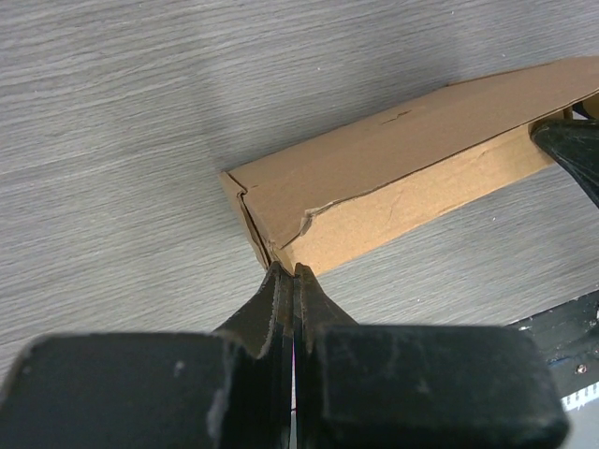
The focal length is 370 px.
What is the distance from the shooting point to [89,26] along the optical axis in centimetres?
20.7

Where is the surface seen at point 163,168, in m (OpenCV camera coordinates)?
(-0.088, -0.037, 0.235)

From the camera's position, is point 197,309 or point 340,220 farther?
point 197,309

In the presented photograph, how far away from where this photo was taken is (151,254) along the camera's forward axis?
24.5 cm

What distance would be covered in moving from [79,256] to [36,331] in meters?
0.06

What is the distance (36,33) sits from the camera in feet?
0.66

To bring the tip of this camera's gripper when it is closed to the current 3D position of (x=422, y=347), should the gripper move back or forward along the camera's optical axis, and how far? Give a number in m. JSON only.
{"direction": "back", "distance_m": 0.116}

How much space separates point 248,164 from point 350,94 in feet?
0.28

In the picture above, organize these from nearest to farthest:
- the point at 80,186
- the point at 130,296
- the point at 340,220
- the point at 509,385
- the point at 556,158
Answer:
the point at 509,385 < the point at 340,220 < the point at 556,158 < the point at 80,186 < the point at 130,296

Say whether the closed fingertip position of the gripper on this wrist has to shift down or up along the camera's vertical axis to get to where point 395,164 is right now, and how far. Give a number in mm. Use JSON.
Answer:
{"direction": "up", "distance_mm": 47}

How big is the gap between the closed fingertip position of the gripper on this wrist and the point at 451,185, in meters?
0.09

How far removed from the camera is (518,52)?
275mm

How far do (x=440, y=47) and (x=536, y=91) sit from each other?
0.10 m

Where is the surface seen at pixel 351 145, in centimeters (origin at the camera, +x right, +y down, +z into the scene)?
(2.7, -4.3, 19.3)

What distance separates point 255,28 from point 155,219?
0.451 ft

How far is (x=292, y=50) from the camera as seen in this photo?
237 mm

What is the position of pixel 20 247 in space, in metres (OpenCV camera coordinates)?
(-0.173, 0.013, 0.225)

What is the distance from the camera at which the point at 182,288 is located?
0.839 ft

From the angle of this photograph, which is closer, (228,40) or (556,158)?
(556,158)

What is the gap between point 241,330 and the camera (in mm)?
80

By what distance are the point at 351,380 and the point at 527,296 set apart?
1.218 ft

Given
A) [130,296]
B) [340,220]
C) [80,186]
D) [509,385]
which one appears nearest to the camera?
[509,385]

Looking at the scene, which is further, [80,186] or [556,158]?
[80,186]

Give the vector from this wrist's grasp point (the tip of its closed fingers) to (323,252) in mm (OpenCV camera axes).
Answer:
(14, -7, 15)

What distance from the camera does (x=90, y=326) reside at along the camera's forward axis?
0.25 m

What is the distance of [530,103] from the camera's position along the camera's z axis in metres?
0.17
